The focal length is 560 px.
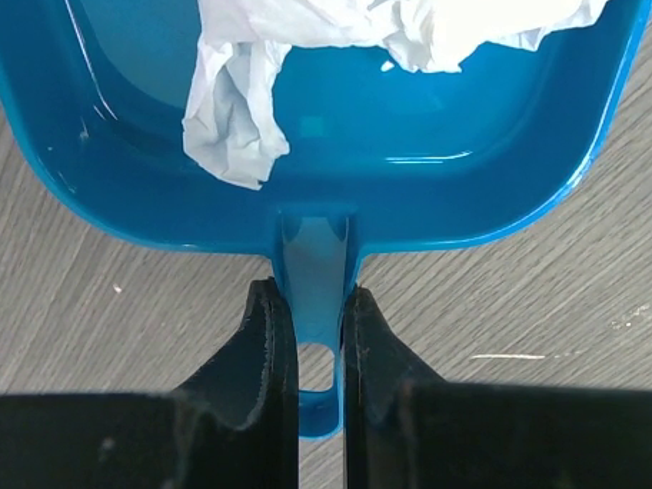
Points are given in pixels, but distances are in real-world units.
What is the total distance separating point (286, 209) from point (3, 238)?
0.285 feet

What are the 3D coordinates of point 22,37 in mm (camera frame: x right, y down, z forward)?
(-57, -39, 104)

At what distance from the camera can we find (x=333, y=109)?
131 mm

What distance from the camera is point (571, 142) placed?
11.5cm

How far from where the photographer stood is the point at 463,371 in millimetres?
188

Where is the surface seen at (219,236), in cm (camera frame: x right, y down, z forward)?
(-2.3, -0.2, 12.2)

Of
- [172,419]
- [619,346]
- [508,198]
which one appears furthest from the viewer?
[619,346]

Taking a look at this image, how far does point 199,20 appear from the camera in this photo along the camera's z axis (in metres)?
0.118

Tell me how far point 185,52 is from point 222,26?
0.036m

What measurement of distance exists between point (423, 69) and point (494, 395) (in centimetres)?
7.6

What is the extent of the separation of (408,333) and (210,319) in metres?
0.062

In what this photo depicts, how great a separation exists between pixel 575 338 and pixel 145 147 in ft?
0.460

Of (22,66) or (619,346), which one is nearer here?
(22,66)

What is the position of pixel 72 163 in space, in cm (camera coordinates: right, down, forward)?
(-5.2, -1.7, 11.6)

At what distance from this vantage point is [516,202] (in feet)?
0.393

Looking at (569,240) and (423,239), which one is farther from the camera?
(569,240)

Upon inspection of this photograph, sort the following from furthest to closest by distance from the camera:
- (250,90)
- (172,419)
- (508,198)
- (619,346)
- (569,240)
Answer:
(619,346)
(569,240)
(508,198)
(250,90)
(172,419)

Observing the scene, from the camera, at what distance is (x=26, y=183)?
14.5 cm

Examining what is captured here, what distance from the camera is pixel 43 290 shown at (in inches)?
6.67

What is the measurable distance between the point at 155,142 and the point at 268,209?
0.032 meters

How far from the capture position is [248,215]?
127mm

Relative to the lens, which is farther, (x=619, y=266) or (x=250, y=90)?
(x=619, y=266)

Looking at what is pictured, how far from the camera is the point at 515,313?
0.561 ft
